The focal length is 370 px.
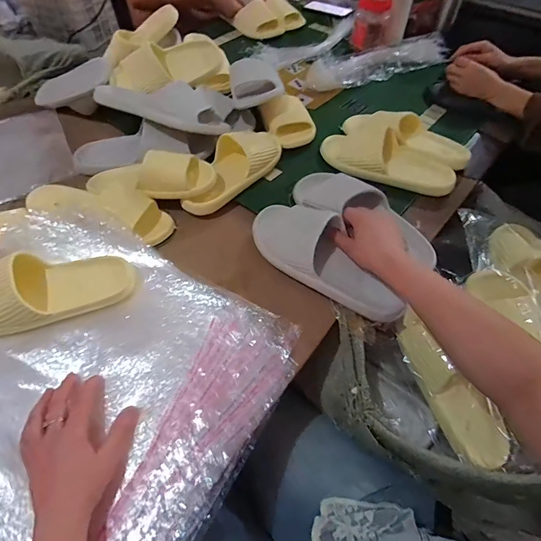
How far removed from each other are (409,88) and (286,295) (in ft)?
2.457

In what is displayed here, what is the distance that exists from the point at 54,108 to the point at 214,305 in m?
0.702

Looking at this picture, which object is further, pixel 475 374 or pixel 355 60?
pixel 355 60

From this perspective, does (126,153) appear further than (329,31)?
No

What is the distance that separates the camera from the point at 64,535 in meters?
0.354

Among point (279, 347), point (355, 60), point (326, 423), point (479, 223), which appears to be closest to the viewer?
point (279, 347)

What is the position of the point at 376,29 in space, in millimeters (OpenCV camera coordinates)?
(299, -679, 1008)

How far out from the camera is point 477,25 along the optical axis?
1144mm

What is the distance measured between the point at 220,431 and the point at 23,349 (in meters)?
0.285

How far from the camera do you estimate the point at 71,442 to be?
0.402 meters

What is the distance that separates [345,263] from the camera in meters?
0.578

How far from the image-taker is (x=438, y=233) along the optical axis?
67.6 cm

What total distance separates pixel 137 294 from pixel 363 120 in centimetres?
58.3

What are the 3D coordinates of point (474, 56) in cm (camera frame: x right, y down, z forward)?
(48.4, -50.9, 85.7)

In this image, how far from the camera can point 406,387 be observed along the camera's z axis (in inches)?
23.21

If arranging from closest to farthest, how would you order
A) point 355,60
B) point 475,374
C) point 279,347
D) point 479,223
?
1. point 475,374
2. point 279,347
3. point 479,223
4. point 355,60

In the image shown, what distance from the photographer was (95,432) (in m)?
0.419

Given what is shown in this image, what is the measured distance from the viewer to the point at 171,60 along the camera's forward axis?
78.0cm

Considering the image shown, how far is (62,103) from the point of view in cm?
84.7

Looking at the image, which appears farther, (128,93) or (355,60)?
(355,60)

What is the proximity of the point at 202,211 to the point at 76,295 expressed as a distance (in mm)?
251

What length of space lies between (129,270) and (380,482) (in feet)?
1.529

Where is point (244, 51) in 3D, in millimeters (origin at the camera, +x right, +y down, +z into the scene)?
(-72, -619, 1009)
